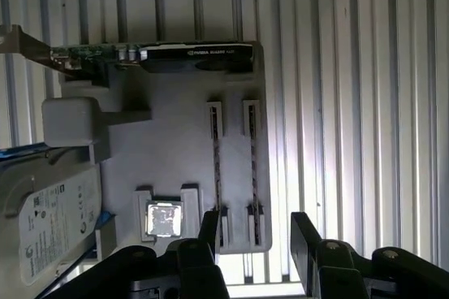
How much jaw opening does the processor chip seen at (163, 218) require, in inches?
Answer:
Close to 1.4 in.
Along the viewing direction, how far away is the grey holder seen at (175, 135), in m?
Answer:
Looks like 0.324 m.
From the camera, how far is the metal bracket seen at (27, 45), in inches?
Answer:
Close to 8.3 in.
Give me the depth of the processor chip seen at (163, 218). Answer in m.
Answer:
Estimated at 0.318 m.
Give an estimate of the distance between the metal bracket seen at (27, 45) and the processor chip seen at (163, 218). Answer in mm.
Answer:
I'd say 193 mm.
